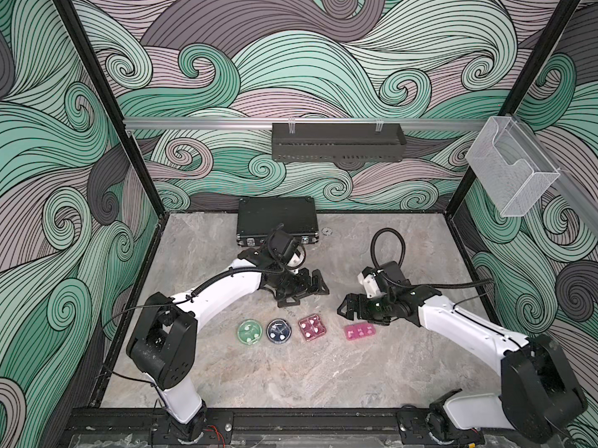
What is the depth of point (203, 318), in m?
0.499
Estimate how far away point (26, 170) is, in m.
0.646
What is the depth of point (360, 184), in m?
1.186
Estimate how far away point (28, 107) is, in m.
0.651
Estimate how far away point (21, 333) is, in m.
0.638
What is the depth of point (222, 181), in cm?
118.2
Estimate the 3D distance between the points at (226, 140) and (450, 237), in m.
0.903
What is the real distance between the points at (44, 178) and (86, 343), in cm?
45.2
